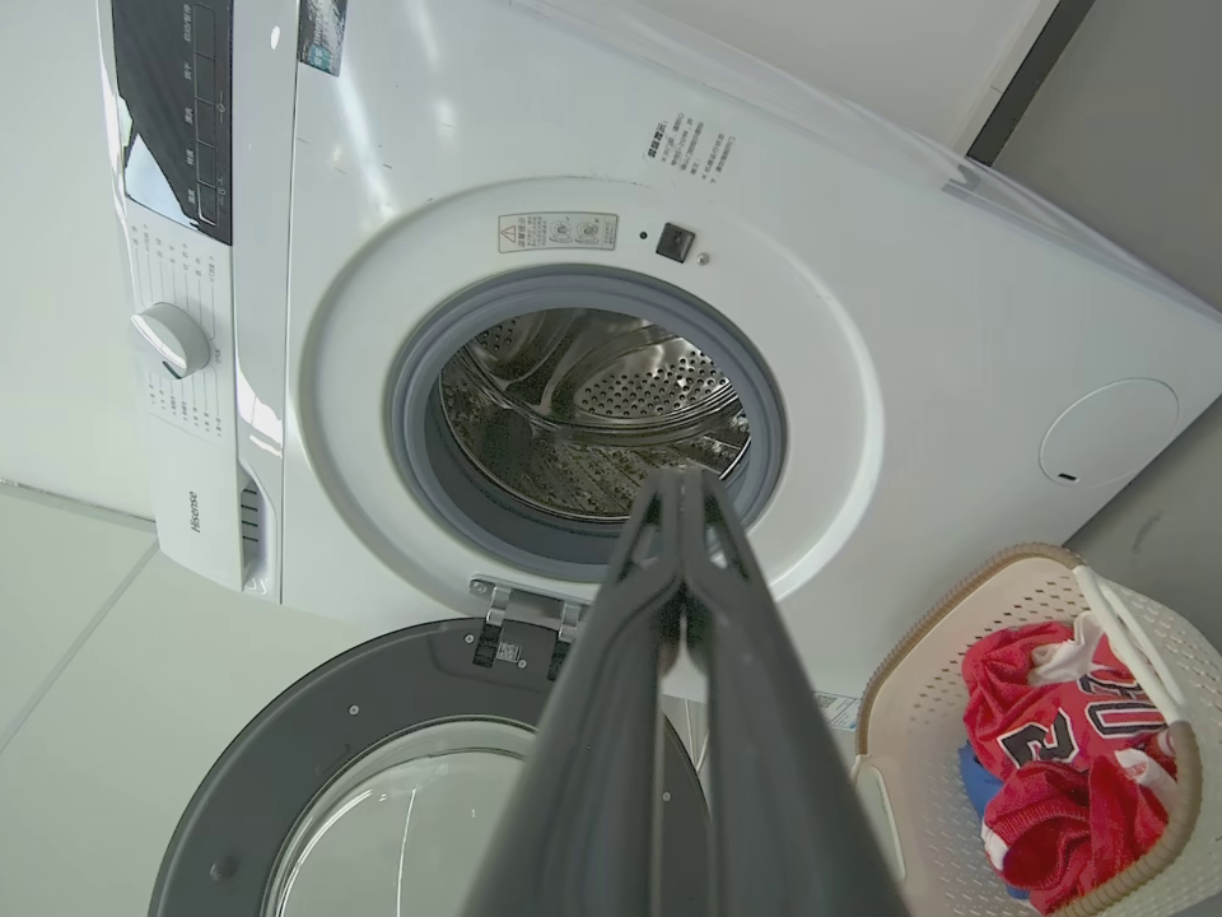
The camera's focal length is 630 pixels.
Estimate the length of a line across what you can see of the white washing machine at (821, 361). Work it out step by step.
Actual size ~ 83.4 cm
Edges: (130, 270), (1200, 412)
Size in the image = sqrt((1200 - 130)**2 + (412 - 270)**2) = 1079 px
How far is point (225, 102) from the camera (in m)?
0.363
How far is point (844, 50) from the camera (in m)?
0.866
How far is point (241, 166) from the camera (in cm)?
38.6
